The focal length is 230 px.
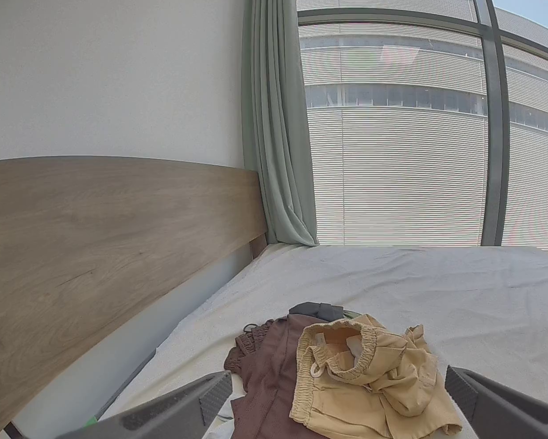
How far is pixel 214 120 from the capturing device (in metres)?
1.123

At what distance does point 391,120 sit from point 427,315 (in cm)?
127.1

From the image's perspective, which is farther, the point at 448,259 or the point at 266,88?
the point at 266,88

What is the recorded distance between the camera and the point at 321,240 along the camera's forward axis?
150.3 cm

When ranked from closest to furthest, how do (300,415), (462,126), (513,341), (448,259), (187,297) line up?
(300,415) < (513,341) < (187,297) < (448,259) < (462,126)

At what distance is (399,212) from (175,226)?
1292 millimetres

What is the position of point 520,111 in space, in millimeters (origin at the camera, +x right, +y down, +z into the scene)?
(1607, -869, 951)

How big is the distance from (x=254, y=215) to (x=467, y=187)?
1.445m

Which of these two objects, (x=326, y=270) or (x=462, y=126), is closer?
(x=326, y=270)

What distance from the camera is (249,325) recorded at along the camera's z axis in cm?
56.9

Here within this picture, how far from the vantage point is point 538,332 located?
0.293m

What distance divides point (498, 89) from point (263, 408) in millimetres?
2060

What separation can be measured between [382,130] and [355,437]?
155.0 cm

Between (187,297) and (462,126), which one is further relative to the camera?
(462,126)

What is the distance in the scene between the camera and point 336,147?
142.1 centimetres

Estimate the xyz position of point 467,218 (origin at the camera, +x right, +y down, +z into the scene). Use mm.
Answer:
(1329, -58, 1242)

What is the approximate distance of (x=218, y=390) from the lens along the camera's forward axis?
0.081 m

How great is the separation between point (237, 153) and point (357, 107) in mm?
804

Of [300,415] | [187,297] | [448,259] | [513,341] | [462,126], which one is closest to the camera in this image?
[300,415]

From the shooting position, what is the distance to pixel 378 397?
0.291m

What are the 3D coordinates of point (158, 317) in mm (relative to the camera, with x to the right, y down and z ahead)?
(-362, 278, 642)

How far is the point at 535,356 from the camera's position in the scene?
0.236 meters

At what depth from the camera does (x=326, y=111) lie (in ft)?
4.653
